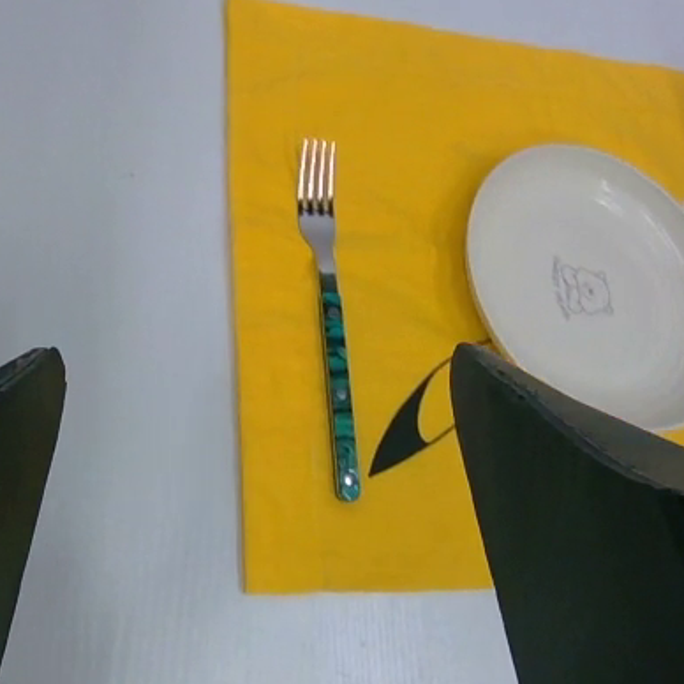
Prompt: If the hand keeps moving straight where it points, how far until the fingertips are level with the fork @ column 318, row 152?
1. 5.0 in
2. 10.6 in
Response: 2

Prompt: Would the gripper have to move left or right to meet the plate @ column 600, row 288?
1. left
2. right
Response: 2

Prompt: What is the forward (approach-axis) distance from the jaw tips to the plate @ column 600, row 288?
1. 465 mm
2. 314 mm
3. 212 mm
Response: 3

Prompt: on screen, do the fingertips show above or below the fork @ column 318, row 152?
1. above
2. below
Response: 2

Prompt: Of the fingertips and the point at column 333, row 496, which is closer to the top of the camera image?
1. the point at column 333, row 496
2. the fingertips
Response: 2

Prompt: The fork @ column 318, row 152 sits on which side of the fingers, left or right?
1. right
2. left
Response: 1

